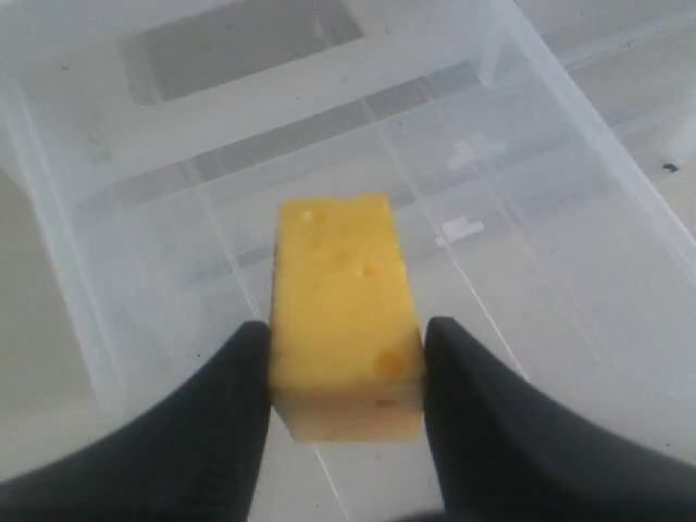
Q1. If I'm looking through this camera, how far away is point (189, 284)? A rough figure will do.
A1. 12 inches

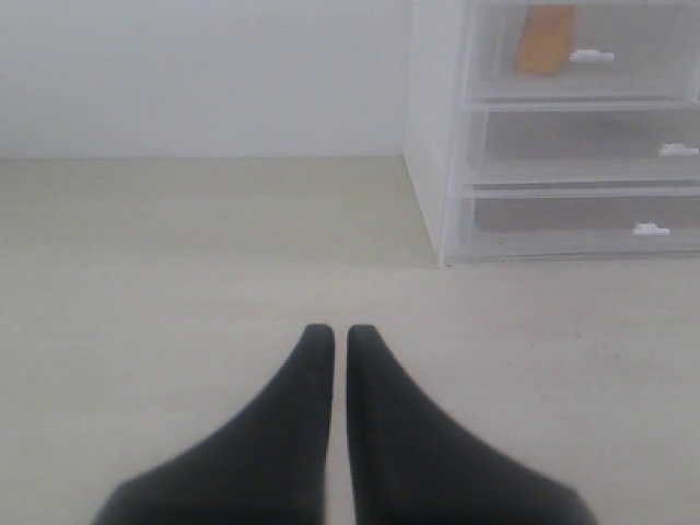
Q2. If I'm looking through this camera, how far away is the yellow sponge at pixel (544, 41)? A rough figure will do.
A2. 15 inches

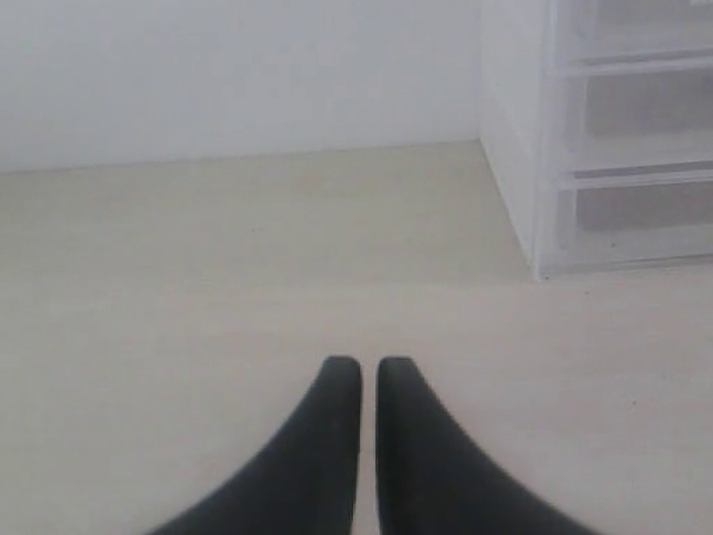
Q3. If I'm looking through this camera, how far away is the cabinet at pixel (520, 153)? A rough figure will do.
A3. 19 inches

